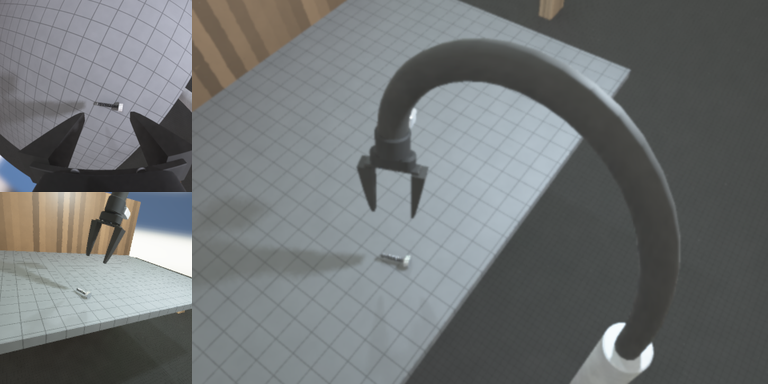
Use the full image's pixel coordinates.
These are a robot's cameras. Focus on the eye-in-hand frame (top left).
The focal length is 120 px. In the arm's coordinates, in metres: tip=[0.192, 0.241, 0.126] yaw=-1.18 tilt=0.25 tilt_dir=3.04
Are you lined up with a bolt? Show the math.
Bolt: at (118, 107)
Where the gripper would land: (112, 88)
Error right in the picture ≈ 0.016 m
Error up in the picture ≈ -0.041 m
Picture right, in the arm's axes = (cos(yaw), sin(yaw)) = (cos(-1.18), sin(-1.18)) = (0.381, -0.925)
Picture up, in the arm's axes = (-sin(yaw), cos(yaw)) = (0.925, 0.381)
Move = error right · picture right + error up · picture up = 0.016 · (0.381, -0.925) + (-0.041) · (0.925, 0.381) = (-0.032, -0.030) m
Goal = tip + move = (0.192, 0.241) + (-0.032, -0.030) = (0.160, 0.211) m
Distance to move = √((-0.032)² + (-0.030)²) = 0.044 m
Lined up (within 0.02 m)? 0.044 ≥ 0.02, so no
